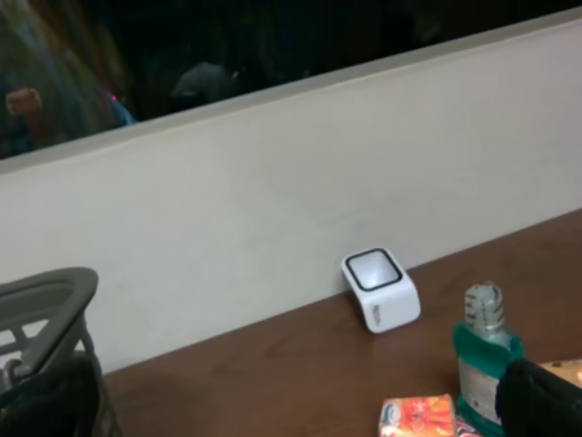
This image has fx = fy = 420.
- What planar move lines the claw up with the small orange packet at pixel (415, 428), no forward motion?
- For the TCP to aim directly at the small orange packet at pixel (415, 428), the required in-plane correction is 0.119 metres to the right and 0.279 metres down.
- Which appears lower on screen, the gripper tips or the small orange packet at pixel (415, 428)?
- In the picture, the small orange packet at pixel (415, 428) appears lower than the gripper tips.
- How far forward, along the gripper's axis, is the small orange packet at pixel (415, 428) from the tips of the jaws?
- The forward distance from the fingertips along the gripper's axis to the small orange packet at pixel (415, 428) is 0.212 metres.
